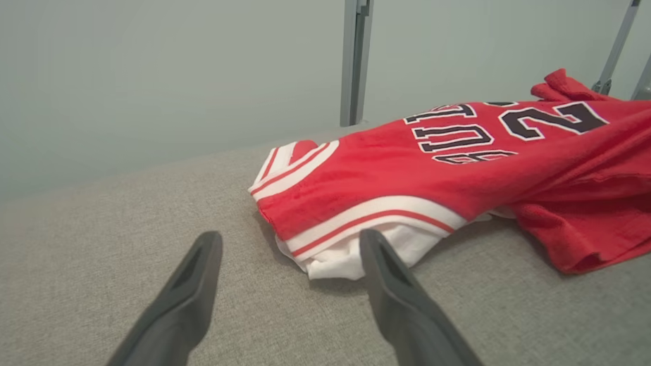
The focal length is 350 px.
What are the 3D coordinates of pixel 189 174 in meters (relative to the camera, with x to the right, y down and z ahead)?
(-0.142, -0.009, 0.353)

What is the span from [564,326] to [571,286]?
0.035 meters

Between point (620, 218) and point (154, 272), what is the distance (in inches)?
13.61

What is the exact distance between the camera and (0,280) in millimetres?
208

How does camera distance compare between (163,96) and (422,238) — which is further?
(163,96)

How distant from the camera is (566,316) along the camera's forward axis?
0.204 metres

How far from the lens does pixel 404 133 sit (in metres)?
0.301

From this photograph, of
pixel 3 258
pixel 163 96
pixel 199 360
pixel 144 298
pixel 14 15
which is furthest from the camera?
pixel 163 96

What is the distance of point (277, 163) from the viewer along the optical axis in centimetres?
27.4

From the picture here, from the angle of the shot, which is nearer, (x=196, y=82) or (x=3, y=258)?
(x=3, y=258)

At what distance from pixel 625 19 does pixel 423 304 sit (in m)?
1.503

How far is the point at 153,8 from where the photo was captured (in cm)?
55.7

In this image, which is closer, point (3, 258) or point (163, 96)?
point (3, 258)

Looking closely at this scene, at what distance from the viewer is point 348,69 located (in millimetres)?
784

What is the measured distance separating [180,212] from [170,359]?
239 millimetres

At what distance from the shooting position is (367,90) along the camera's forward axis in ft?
2.767

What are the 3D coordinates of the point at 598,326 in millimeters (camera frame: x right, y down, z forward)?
(157, 83, 200)

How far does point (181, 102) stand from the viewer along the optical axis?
63.7 cm

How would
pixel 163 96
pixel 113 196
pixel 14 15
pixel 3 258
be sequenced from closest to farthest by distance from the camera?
1. pixel 3 258
2. pixel 113 196
3. pixel 14 15
4. pixel 163 96

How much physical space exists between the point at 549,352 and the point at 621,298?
7.5 centimetres

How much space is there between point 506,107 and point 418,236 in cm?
18.3

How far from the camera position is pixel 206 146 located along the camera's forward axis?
27.31 inches

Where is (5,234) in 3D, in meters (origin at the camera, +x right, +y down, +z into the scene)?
(-0.268, 0.041, 0.259)
